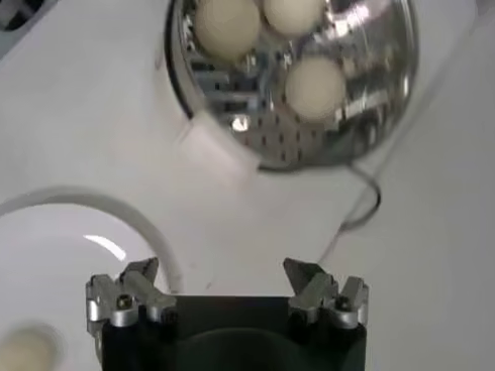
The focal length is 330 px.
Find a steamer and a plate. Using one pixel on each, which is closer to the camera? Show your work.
Steamer: pixel (365, 112), depth ≈ 40.8 cm
Plate: pixel (2, 243), depth ≈ 45.1 cm
Depths: 40.8 < 45.1
Closer to the camera: steamer
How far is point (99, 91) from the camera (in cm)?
49.3
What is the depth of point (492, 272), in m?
0.646
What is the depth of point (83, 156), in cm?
48.8
